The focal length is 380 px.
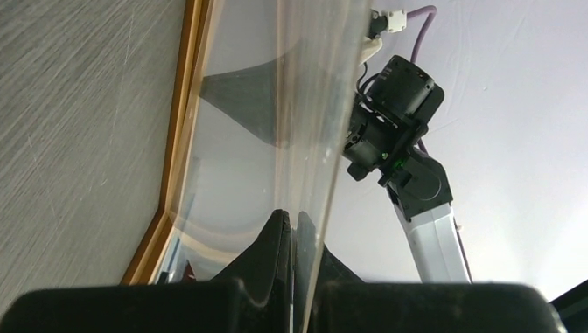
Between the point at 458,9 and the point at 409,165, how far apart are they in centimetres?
21.2

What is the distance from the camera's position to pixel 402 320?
1.25 inches

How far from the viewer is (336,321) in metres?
0.032

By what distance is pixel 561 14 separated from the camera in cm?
45.4

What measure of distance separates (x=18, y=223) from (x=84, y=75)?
6.4 cm

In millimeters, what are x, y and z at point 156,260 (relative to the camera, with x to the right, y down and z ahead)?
(-134, 91, 367)

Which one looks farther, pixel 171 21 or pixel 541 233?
pixel 541 233

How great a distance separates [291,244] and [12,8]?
0.338ft

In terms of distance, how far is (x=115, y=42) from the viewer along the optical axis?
185mm

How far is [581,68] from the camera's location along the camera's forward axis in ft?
1.648

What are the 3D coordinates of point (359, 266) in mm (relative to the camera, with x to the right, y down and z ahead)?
(156, 239, 895)

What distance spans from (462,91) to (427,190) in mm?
202

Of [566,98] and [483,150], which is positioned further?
[483,150]

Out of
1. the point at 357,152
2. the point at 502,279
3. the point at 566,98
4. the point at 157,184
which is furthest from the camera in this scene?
the point at 502,279

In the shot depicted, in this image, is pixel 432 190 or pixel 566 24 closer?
pixel 432 190

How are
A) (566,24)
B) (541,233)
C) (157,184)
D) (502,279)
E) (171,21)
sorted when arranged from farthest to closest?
(502,279) → (541,233) → (566,24) → (157,184) → (171,21)

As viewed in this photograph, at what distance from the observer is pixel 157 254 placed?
1.215 ft

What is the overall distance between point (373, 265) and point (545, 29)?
1.972ft

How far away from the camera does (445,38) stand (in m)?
0.490

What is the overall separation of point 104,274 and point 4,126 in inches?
6.85

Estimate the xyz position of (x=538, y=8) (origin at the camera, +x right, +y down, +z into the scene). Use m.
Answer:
(0.299, -0.193, 0.452)

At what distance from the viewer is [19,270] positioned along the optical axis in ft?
0.482

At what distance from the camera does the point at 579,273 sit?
852 millimetres
